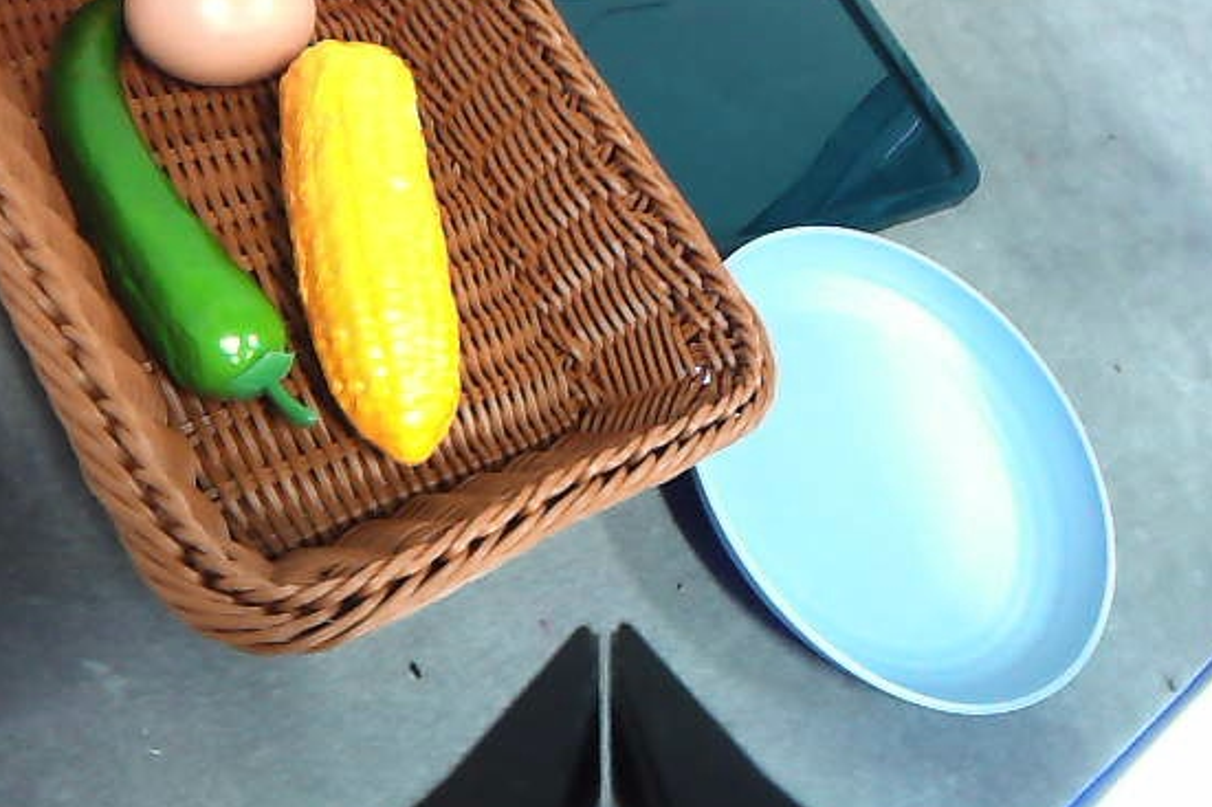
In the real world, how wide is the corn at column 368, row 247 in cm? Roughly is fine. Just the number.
4
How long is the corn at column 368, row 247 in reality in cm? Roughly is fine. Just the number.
13
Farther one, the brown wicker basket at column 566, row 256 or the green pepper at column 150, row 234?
brown wicker basket
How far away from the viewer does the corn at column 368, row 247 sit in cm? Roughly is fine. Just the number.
29
